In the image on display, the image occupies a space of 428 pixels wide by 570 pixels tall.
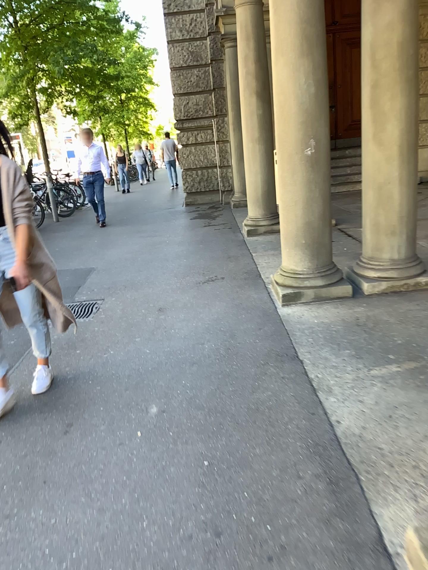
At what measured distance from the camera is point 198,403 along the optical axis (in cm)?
257

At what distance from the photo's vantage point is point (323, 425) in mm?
2230

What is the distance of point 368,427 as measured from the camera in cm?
217

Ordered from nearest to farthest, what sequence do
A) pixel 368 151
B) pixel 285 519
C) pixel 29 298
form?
1. pixel 285 519
2. pixel 29 298
3. pixel 368 151

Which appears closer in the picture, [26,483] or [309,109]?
[26,483]

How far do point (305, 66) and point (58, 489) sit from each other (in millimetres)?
3091

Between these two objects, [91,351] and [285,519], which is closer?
[285,519]

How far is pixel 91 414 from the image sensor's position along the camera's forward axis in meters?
2.58

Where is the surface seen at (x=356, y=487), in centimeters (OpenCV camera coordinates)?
(54, 78, 183)

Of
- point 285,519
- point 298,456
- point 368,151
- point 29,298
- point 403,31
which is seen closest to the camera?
point 285,519

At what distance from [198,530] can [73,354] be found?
6.58 feet

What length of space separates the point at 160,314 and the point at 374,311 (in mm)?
1722

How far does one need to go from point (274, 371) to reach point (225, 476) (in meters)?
0.92

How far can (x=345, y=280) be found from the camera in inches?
151

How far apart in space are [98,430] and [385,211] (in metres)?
2.69

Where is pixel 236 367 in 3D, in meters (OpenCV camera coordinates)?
(0.13, 0.51, 2.92)

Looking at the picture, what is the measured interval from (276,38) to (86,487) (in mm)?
3123

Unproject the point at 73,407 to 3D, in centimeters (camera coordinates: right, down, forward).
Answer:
(-79, 69, 267)

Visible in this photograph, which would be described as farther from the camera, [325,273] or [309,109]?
[325,273]

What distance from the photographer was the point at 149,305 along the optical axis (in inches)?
169

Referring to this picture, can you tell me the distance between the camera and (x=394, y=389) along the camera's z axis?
2.45 metres

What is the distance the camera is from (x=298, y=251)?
3.84m

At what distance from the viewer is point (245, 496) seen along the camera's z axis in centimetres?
185
